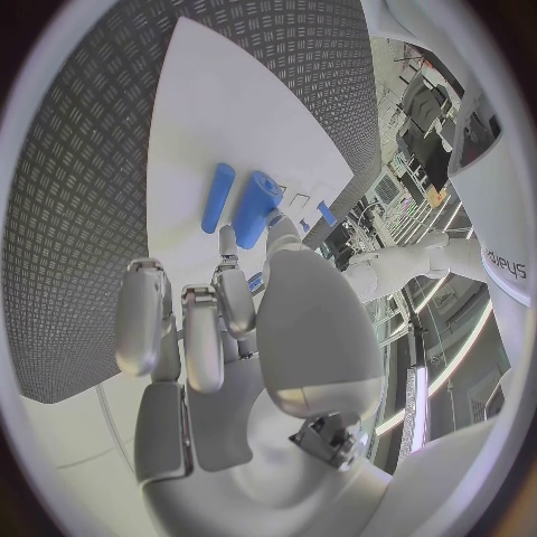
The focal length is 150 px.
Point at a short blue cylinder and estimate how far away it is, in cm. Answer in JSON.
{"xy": [224, 176], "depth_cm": 9.6}
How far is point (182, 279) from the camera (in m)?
0.177
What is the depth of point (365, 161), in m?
0.286
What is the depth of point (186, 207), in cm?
11.0
